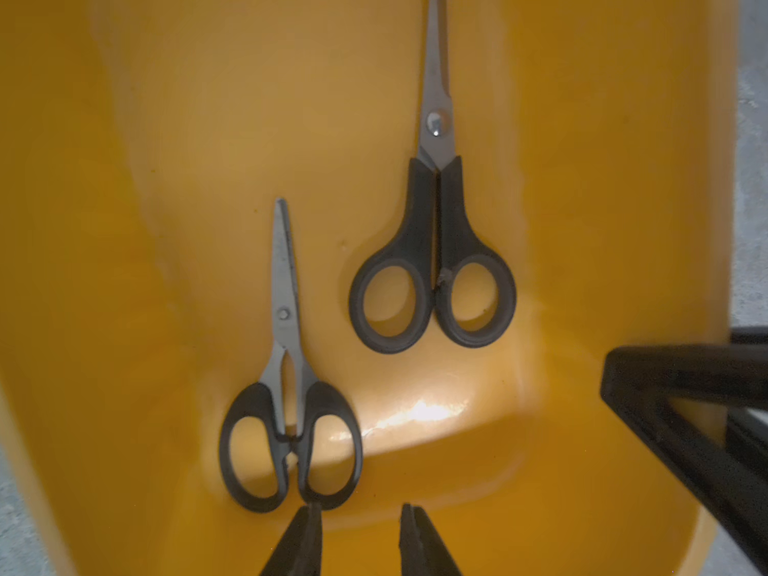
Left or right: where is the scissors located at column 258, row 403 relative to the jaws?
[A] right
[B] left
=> [B]
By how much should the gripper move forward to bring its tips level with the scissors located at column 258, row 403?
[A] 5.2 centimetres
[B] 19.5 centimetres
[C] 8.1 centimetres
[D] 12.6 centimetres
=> [A]
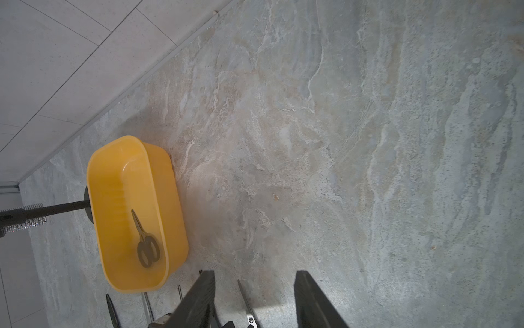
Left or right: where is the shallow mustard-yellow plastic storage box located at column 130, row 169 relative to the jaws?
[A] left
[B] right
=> [A]
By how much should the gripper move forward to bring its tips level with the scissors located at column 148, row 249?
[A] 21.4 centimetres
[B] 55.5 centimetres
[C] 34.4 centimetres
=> [A]
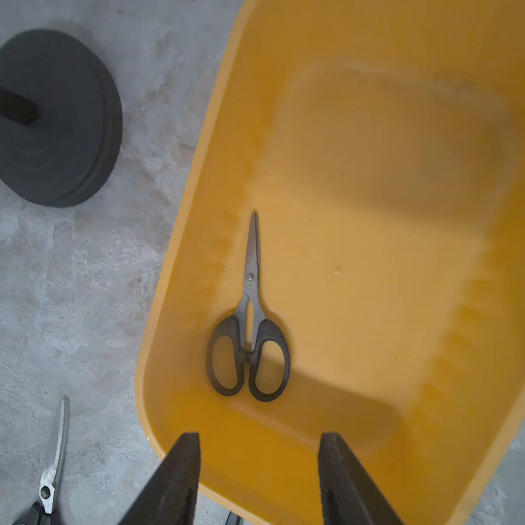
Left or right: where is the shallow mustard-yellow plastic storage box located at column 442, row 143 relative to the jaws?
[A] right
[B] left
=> [A]
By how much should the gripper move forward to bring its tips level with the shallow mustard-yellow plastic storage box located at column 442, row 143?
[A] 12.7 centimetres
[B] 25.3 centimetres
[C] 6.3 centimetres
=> [A]
